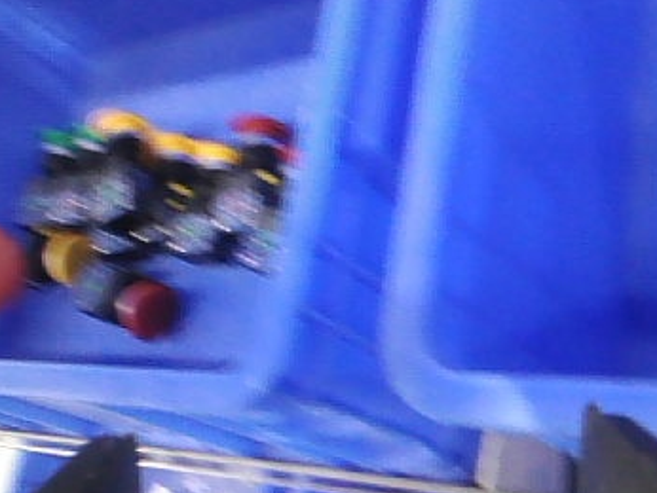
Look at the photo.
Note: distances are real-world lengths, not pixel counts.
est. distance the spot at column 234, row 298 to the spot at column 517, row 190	27.3 centimeters.
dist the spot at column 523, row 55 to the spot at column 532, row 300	9.4 centimeters.
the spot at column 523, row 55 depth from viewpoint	35.9 centimeters.
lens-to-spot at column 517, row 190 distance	34.9 centimeters.
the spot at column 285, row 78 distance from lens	62.8 centimeters.
